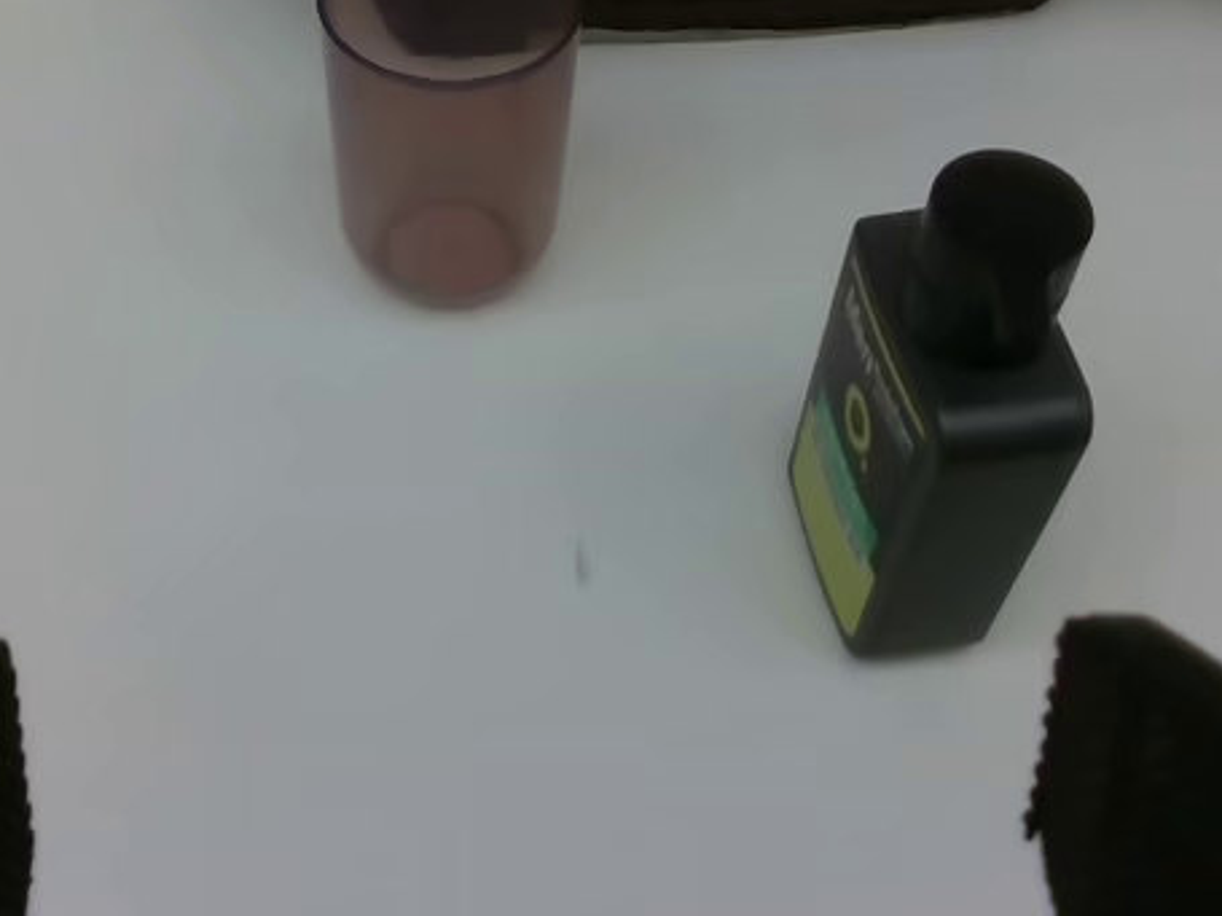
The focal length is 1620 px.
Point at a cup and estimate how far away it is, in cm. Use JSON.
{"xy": [449, 103], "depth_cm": 40.3}
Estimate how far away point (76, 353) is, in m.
0.458
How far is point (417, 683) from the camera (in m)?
0.399
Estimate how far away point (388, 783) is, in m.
0.382
